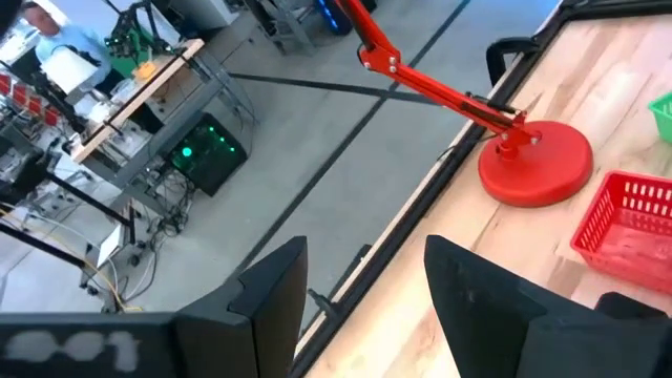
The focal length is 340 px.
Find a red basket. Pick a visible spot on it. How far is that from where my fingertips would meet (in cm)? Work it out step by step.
Where the fingertips would meet: pixel (370, 251), depth ≈ 11.0 cm
Red basket: pixel (630, 214), depth ≈ 40.5 cm
Forward = object depth − fingertip depth = 40.5 − 11.0 = 29.5 cm
Right of the fingertips ≈ 34.1 cm
Down from the fingertips ≈ 0.8 cm
Total distance = √(forward² + right² + down²) = √(29.5² + 34.1² + 0.8²) = 45.1 cm
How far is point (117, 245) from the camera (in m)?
2.688
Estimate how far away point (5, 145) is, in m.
2.225
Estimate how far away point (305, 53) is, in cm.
365.9
